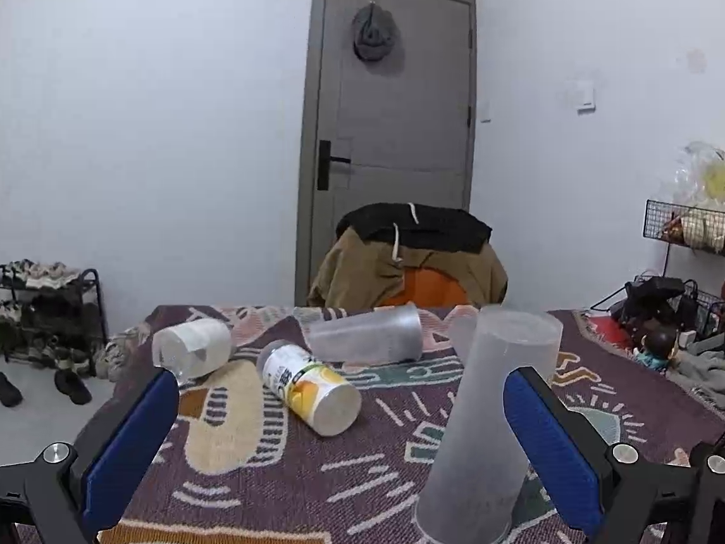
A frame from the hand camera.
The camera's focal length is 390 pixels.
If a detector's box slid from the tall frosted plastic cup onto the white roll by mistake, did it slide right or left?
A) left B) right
A
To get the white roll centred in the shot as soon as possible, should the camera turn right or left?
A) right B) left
B
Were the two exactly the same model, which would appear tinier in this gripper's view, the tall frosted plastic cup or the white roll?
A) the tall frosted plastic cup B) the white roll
B
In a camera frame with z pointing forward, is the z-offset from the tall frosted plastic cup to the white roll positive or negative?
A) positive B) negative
A
